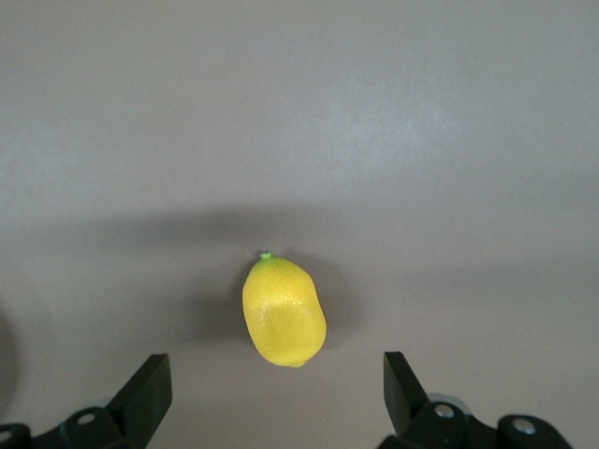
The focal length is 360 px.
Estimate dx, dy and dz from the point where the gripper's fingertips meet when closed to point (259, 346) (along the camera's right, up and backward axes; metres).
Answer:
(-0.021, -0.031, -0.108)

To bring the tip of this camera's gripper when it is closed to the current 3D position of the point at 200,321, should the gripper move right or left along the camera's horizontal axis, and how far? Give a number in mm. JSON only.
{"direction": "left", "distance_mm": 79}

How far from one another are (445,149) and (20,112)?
35.4 centimetres

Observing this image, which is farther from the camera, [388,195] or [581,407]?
[581,407]

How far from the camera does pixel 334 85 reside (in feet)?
0.96

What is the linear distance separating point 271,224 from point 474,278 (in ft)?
0.60

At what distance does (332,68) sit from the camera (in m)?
0.29

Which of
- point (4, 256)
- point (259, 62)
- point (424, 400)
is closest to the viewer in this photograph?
point (424, 400)

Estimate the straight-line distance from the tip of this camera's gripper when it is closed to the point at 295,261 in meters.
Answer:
0.15

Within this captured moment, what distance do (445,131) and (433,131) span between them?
0.01 metres

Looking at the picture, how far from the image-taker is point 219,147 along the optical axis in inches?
11.82

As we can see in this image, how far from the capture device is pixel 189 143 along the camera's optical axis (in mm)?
300

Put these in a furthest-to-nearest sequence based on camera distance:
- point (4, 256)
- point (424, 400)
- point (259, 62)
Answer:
point (4, 256) > point (259, 62) > point (424, 400)

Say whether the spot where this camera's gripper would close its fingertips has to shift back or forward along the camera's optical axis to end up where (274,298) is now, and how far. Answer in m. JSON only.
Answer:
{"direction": "forward", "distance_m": 0.100}

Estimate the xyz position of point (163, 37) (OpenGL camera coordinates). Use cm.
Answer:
(-11.1, 15.1, -28.8)

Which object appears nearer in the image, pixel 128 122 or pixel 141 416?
pixel 141 416

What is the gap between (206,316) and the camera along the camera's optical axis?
0.32 meters

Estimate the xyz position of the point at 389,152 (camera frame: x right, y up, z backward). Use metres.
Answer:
(0.073, 0.061, -0.300)

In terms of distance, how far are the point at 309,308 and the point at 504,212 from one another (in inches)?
7.33

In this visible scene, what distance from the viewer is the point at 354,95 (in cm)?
29.3

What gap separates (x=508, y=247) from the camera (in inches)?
12.21

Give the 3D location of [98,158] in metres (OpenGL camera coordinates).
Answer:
(-0.171, 0.057, -0.302)

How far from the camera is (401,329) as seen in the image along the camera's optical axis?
322 millimetres

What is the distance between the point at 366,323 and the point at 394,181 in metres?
0.13

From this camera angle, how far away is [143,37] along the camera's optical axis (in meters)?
0.29

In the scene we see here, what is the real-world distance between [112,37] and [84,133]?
8.0 cm

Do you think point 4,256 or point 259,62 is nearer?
point 259,62
